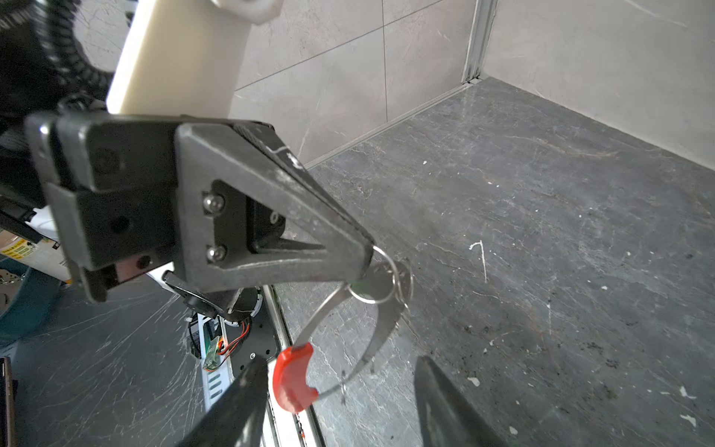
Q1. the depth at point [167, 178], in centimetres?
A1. I'd say 9.4 cm.

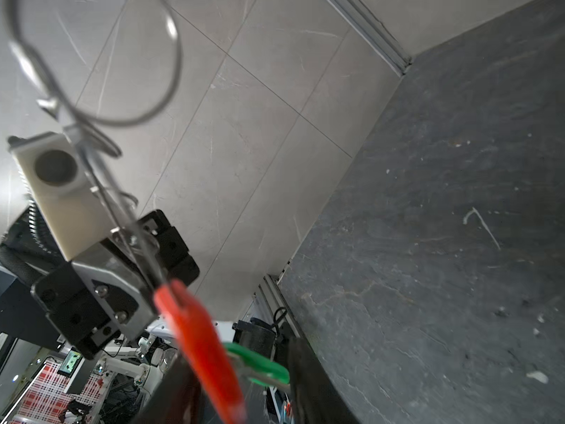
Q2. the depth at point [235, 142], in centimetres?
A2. I'd say 67.3 cm.

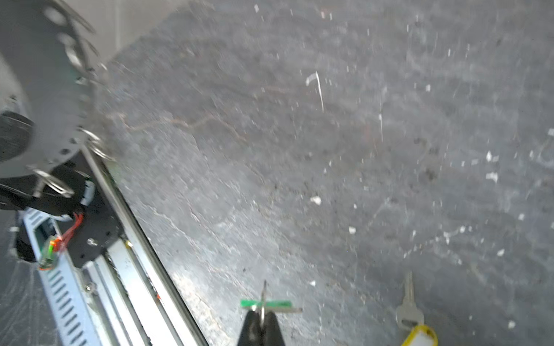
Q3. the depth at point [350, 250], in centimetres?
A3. I'd say 28.0 cm.

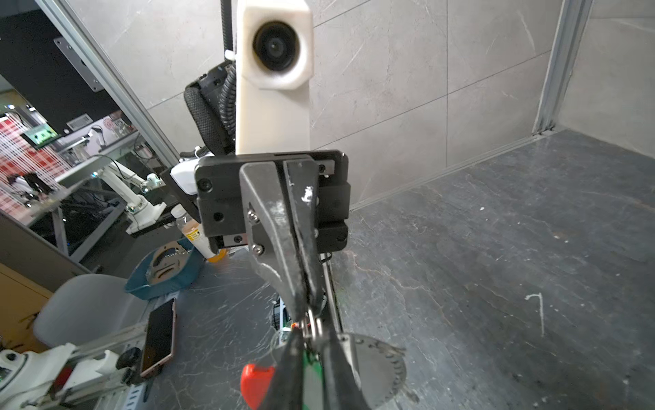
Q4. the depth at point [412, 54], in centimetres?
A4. I'd say 55.8 cm.

